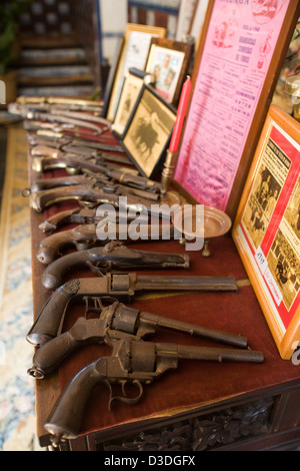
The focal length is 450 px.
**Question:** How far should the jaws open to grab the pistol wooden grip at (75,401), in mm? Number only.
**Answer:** 32

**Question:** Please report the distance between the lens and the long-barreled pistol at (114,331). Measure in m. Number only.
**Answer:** 0.598

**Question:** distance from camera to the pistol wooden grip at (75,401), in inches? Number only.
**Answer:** 21.2

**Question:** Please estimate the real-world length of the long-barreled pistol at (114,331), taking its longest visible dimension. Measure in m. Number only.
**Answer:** 0.279

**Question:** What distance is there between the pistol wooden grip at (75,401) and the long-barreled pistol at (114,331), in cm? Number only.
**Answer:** 10.2

